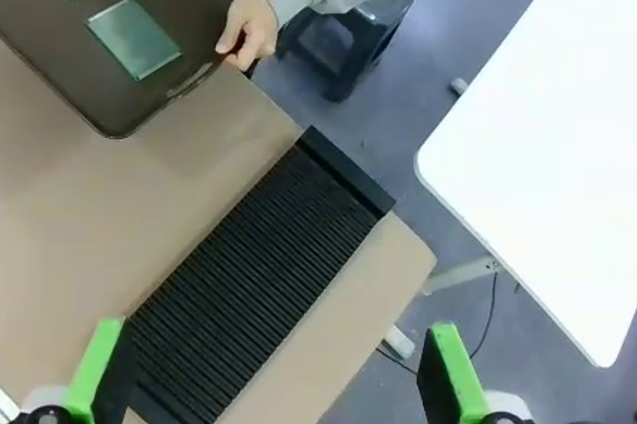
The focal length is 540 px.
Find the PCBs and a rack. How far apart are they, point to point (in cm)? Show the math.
PCBs: at (132, 36), depth ~ 68.3 cm
Rack: at (248, 288), depth ~ 74.1 cm
Gap in the image plane ~ 37.6 cm
Depth gap = 74.1 - 68.3 = 5.8 cm
Distance = sqrt(gap in the image plane**2 + depth gap**2) = sqrt(37.6**2 + 5.8**2) = 38.0 cm
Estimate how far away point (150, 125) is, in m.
0.802
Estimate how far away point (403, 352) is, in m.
1.702
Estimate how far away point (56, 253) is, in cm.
70.4
